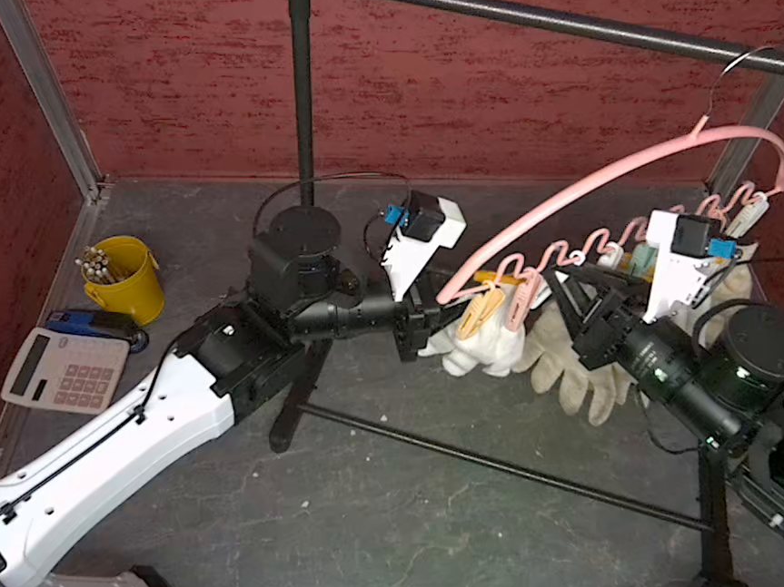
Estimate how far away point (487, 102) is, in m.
1.117
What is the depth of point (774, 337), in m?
0.445
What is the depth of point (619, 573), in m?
0.814
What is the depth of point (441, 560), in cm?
82.2
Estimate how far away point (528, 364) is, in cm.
78.9
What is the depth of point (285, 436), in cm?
90.0
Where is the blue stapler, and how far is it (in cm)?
(116, 327), 97.5 cm
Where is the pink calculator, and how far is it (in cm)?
(77, 364), 96.3 cm
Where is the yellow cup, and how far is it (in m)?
(123, 276), 0.946 m
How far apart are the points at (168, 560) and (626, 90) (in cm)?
98.1
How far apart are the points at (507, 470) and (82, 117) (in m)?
0.916
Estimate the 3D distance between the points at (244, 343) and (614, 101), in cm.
84.7
